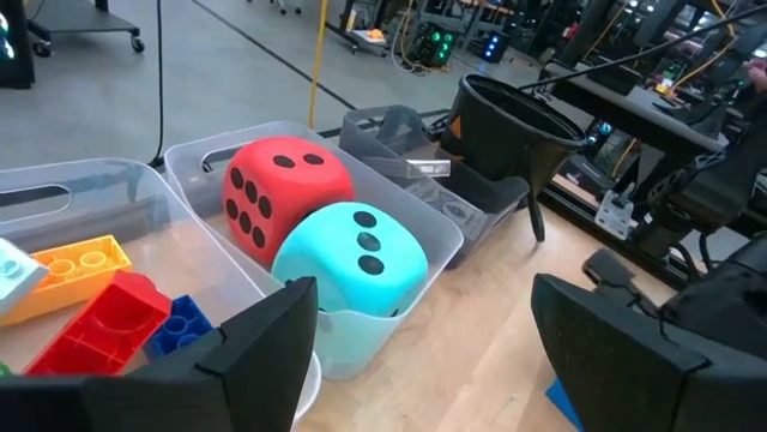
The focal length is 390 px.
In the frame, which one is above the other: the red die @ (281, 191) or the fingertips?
The red die @ (281, 191).
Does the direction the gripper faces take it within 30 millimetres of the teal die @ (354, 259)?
Nope.
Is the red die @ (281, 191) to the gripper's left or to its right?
left
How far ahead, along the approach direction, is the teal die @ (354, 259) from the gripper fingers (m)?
0.118
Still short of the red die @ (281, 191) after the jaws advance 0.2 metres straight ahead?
Nope.
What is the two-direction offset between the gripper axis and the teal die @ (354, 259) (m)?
left by 0.030, then down by 0.048
